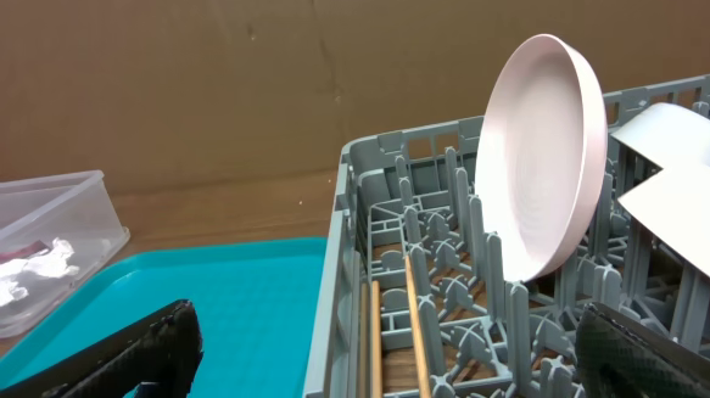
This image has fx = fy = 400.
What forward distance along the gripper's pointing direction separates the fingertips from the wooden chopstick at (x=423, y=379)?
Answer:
9.1 centimetres
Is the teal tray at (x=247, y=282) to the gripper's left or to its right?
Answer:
left
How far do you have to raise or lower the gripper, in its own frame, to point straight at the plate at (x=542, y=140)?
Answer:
3.4 centimetres down
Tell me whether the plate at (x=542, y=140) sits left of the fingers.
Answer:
no
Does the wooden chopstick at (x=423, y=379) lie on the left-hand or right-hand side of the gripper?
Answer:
right
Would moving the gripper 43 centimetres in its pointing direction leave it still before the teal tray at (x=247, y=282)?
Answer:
no
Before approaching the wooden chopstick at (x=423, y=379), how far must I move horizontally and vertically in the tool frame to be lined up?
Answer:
2.1 centimetres to the right and 13.4 centimetres down
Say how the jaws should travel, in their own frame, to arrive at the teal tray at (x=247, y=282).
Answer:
15.1 centimetres to the left, 20.8 centimetres down and 26.7 centimetres forward
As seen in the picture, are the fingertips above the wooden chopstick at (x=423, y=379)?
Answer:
yes
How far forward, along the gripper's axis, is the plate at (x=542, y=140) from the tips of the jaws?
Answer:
23.3 centimetres
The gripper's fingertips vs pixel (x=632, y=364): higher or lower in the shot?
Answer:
higher
